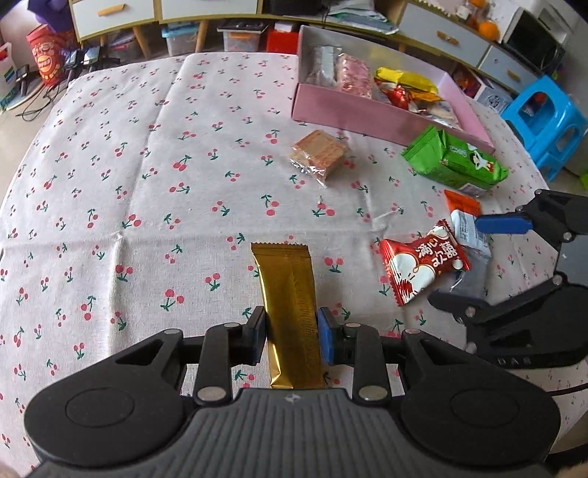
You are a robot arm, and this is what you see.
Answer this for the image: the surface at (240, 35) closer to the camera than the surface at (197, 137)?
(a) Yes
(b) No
(b) No
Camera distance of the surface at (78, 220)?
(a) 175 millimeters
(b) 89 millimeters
(a) 175 millimeters
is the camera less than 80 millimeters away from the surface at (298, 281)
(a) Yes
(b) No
(b) No
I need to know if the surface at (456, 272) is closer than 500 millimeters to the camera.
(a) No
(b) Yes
(b) Yes
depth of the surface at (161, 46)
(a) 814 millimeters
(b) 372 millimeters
(a) 814 millimeters
